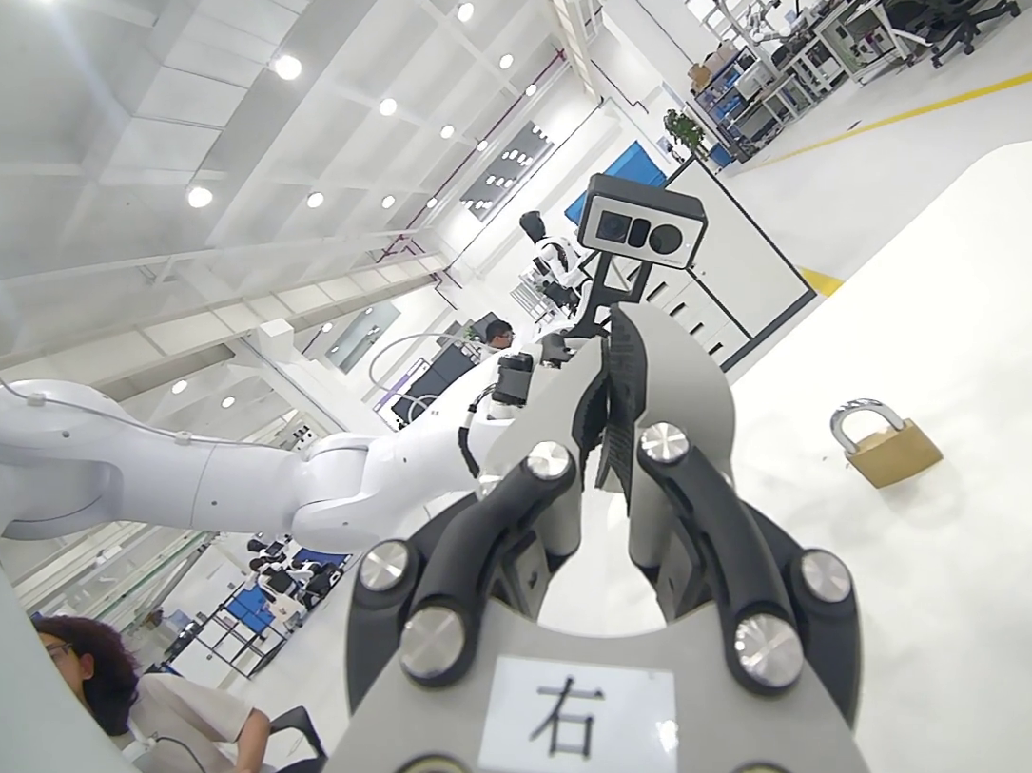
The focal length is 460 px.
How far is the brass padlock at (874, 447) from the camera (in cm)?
27.3
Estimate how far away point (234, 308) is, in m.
4.53
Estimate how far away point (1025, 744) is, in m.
0.14
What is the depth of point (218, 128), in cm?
328.7
